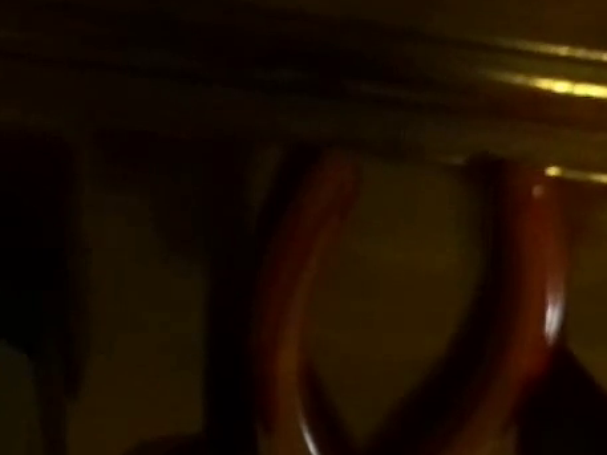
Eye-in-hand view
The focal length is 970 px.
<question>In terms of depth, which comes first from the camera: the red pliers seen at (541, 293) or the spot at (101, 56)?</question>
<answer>The spot at (101, 56)</answer>
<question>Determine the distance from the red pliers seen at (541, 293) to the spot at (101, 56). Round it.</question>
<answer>Roughly 8 centimetres</answer>
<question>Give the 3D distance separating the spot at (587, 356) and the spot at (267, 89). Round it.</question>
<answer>Roughly 8 centimetres</answer>
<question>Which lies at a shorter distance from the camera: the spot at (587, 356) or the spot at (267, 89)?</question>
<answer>The spot at (267, 89)</answer>
